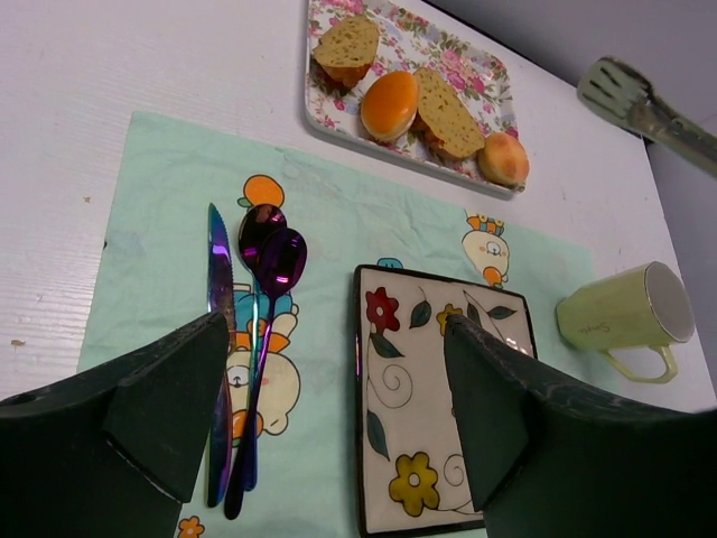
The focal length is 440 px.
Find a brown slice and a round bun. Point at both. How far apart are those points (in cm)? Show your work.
Brown slice: pixel (344, 53), depth ≈ 42.6 cm
Round bun: pixel (389, 103), depth ≈ 42.1 cm
Gap in the image plane ≈ 6.7 cm
Depth gap = 42.6 - 42.1 = 0.5 cm
Straight-line distance = sqrt(gap in the image plane^2 + depth gap^2) = sqrt(6.7^2 + 0.5^2) = 6.7 cm
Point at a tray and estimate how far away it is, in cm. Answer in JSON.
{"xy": [411, 44], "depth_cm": 53.3}
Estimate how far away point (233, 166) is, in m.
0.367
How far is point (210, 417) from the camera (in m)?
0.130
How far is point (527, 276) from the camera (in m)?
0.510
